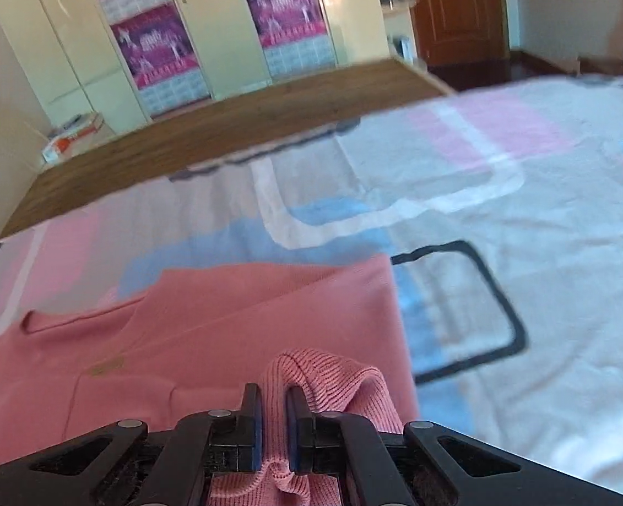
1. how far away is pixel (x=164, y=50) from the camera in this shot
202.4 cm
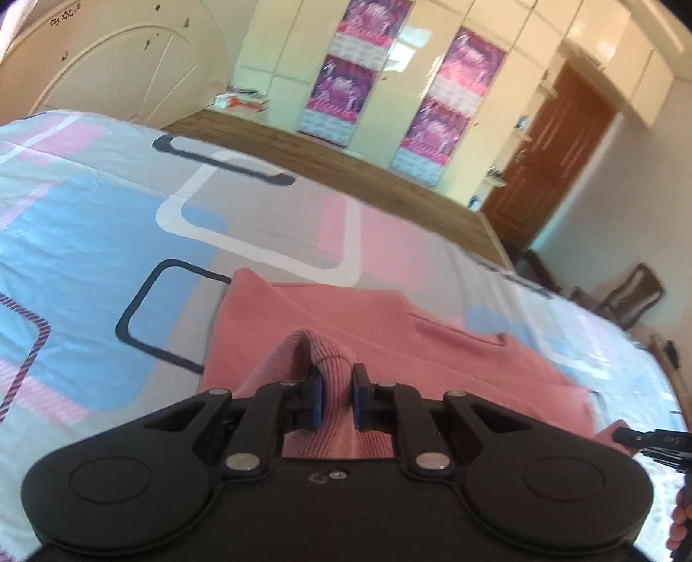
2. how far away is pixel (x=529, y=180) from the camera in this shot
268.2 cm
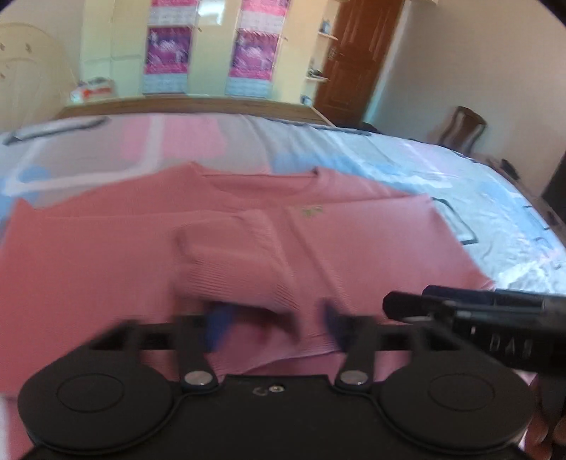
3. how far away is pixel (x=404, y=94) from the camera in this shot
257.0 cm
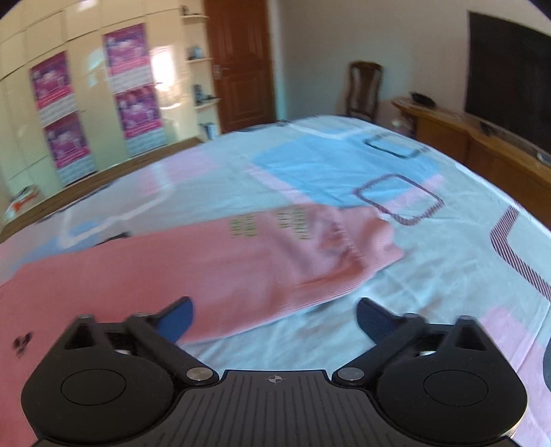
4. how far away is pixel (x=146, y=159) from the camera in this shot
159.9 cm
